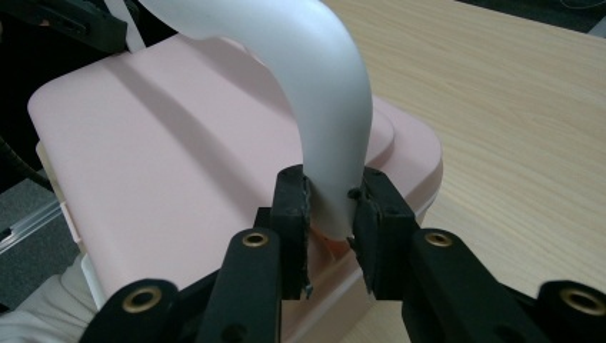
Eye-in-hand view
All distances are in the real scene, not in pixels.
| dist the point at x=535, y=36 to the point at x=119, y=229 | 505 mm |
| dist the point at x=190, y=233 to the point at x=418, y=63 | 385 mm |
| dist the point at x=375, y=267 to the point at x=396, y=245 | 8 mm |
| the point at x=535, y=36 depth estimate | 399 mm |
| sensor-to-point at x=97, y=226 distance | 120 mm |
| estimated depth of the point at x=396, y=245 | 73 mm |
| the point at x=375, y=267 depth estimate | 75 mm |
